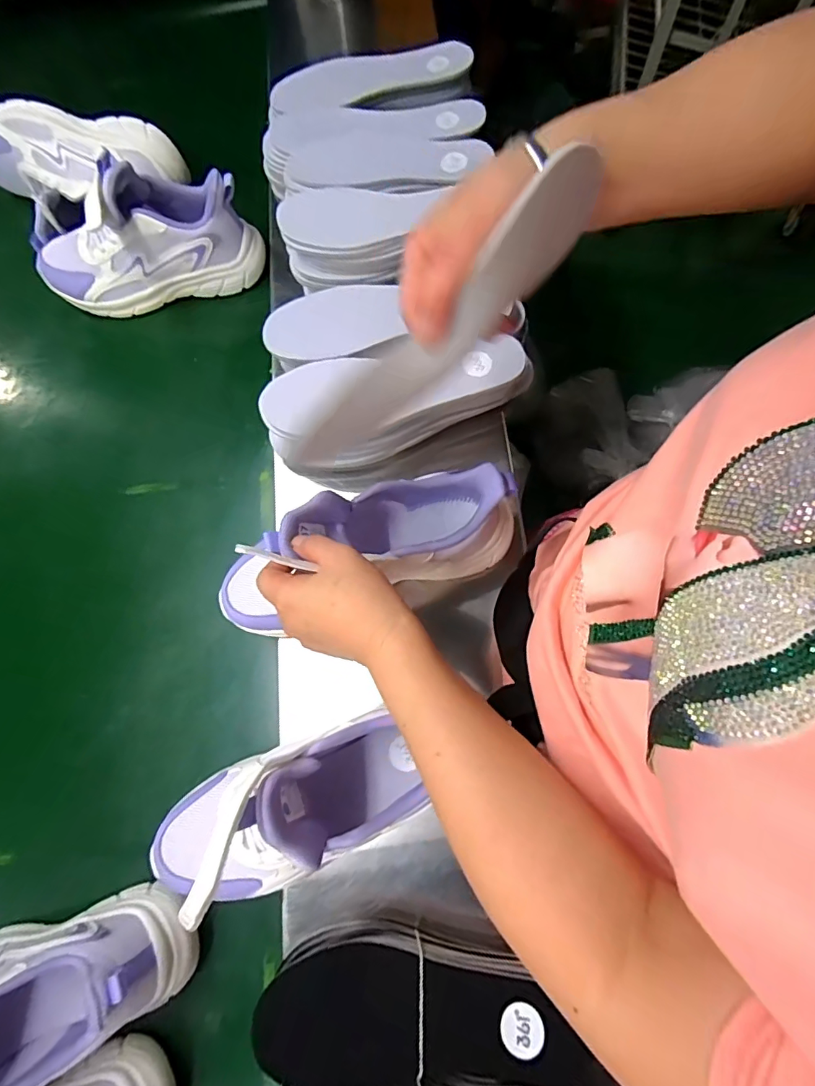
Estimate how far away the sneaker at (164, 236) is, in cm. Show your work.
Opposite edges: (33, 237), (263, 239)
Actual span parallel to the image plane: about 25.3 cm
Apparent span = sqrt((263 - 33)^2 + (239 - 237)^2) = 230 px
Focal length: about 500 px
Distance from the camera = focal length * actual span / apparent span = 500 * 25.3 / 230 = 55.0 cm
